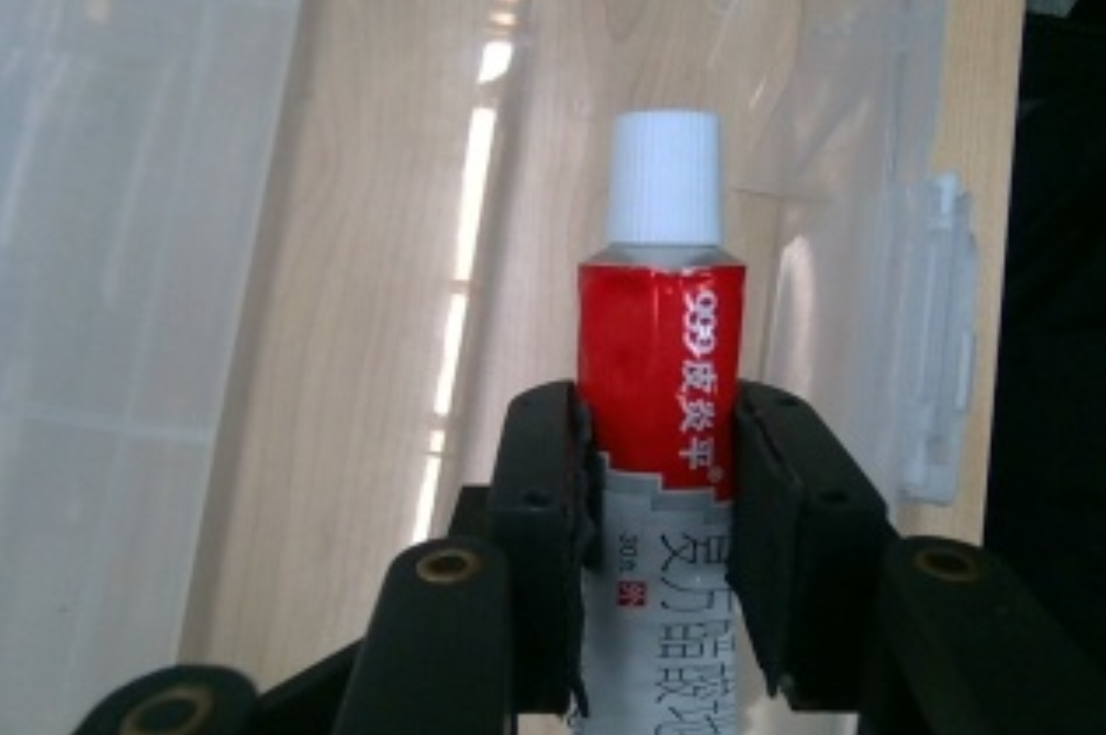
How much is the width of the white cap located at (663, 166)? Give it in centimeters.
approx. 1.4 cm
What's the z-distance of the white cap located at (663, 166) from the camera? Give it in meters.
approx. 0.099 m
